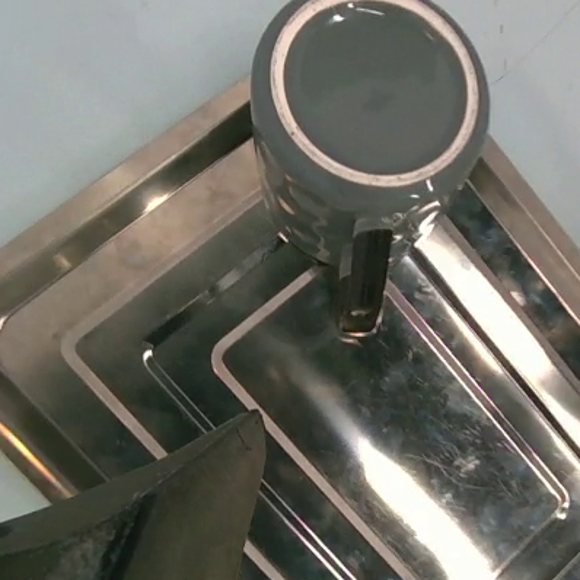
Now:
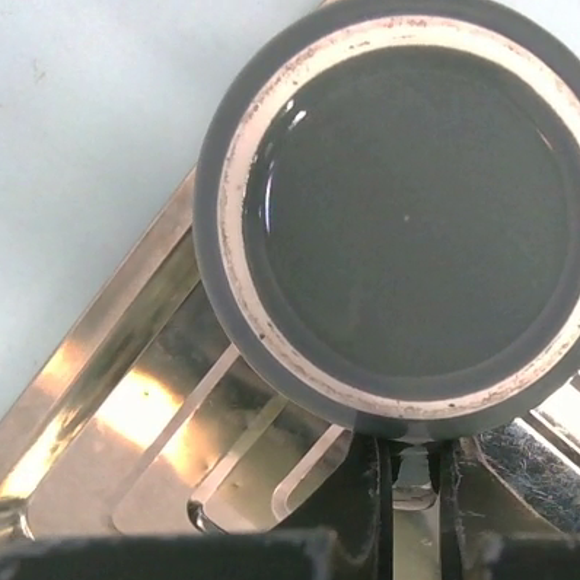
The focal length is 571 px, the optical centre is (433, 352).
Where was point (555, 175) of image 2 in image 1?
[455, 74]
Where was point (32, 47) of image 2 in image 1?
out of view
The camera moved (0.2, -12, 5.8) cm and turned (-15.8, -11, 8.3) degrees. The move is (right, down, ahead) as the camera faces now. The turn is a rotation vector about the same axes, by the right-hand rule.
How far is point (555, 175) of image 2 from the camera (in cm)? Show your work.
Match in image 1: (455, 74)
Lens distortion: small
Corrected for the turn = (455, 74) rotated by (15.8, 11, -8.3) degrees = (520, -177)
Shift in y = -177 - 175 = -352 px
Pixels from centre = -177 - 352 = -529 px
Depth = (focal length × move down - pixels from centre × move ahead) / shift = (571 × (-12) - (-529) × 5.8) / (-352) = (-6852 - (-3068.2)) / (-352) = -3783.8 / (-352) = 10.7 cm
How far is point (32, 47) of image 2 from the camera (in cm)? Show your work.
Match in image 1: out of view, so can't triangulate
Estimated depth ≈ 17.0 cm
